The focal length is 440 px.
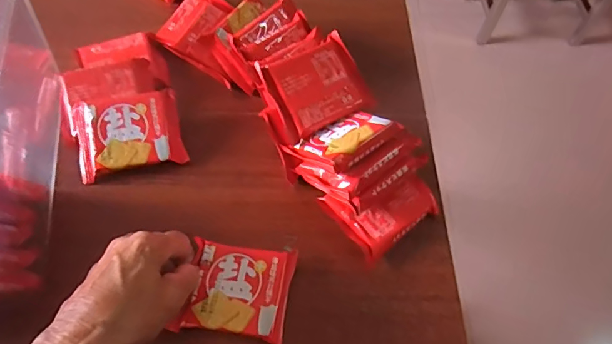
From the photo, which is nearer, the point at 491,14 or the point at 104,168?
the point at 104,168

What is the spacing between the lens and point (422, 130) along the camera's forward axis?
469mm

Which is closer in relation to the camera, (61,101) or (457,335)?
(457,335)

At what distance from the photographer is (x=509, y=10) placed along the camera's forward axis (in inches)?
55.58

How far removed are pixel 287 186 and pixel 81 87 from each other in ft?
0.760

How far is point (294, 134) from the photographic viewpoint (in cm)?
40.3

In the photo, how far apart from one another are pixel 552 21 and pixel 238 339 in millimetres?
1480

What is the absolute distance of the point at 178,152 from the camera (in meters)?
0.431

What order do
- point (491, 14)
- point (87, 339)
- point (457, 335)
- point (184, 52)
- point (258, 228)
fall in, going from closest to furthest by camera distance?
point (87, 339) → point (457, 335) → point (258, 228) → point (184, 52) → point (491, 14)

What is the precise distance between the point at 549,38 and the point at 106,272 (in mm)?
1509

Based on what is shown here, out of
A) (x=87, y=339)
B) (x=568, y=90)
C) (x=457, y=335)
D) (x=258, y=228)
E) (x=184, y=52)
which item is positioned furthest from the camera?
(x=568, y=90)

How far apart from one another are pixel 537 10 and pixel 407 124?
1.230 m

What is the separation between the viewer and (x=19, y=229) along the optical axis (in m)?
0.387

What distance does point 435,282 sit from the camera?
0.392 meters

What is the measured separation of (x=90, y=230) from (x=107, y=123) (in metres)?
0.102

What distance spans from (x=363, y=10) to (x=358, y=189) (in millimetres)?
301

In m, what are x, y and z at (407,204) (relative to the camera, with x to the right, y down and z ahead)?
(0.095, 0.030, 0.411)

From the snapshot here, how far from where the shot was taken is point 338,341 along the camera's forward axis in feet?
1.211

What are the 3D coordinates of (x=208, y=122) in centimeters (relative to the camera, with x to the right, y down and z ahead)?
(-10.2, -5.2, 46.4)

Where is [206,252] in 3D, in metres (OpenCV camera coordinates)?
(-0.085, 0.069, 0.380)

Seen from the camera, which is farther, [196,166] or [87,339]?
[196,166]

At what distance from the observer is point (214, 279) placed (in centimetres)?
36.9

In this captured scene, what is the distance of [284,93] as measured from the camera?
0.396 meters
